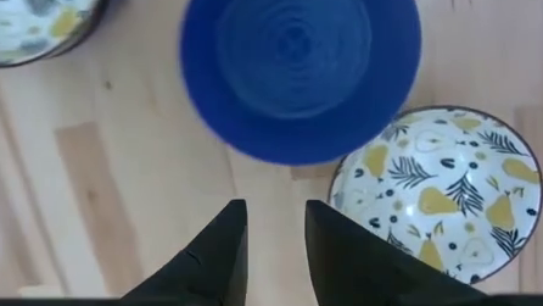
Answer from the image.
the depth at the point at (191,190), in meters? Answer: The point at (191,190) lies at roughly 0.302 m from the camera.
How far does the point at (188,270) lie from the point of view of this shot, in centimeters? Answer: From the viewpoint of this photo, the point at (188,270) is 6.6 cm away.
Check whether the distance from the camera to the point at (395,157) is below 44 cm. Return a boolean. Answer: true
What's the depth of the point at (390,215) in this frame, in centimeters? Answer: In this image, the depth of the point at (390,215) is roughly 28.7 cm.
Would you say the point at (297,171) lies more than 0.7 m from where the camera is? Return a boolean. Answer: false
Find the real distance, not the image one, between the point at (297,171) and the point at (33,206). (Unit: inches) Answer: A straight line from the point at (297,171) to the point at (33,206) would be 8.7 in long.
